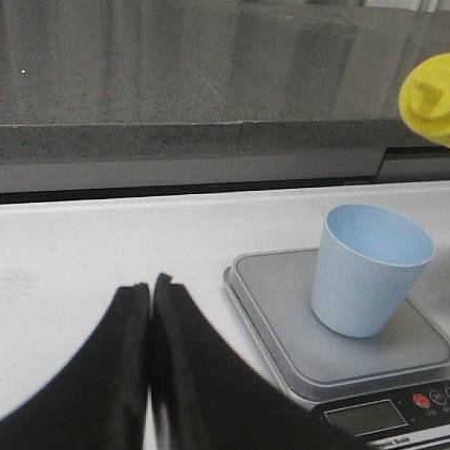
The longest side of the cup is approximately 102 mm.
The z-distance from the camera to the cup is 406 mm.
